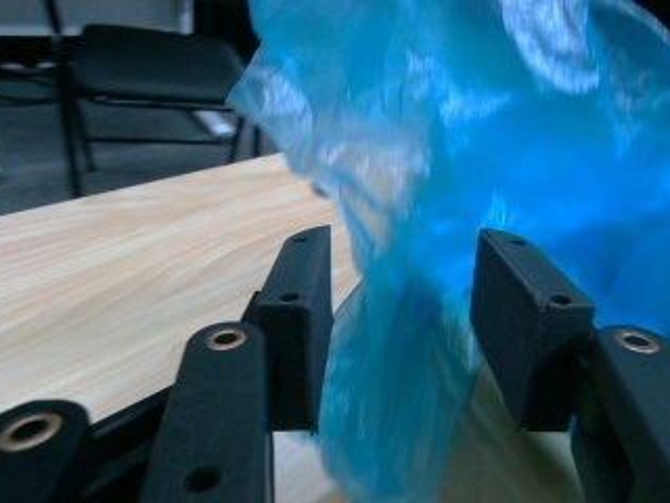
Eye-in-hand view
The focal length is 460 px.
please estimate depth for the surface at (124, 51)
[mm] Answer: Approx. 1086 mm.
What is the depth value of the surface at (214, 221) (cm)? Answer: Approx. 43.4 cm.
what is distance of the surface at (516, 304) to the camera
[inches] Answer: Approx. 3.2 in.
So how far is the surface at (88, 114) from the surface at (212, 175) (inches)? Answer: Approx. 53.7 in.
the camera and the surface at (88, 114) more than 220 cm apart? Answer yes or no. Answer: No.
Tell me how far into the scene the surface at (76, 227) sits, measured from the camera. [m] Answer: Approx. 0.390 m.
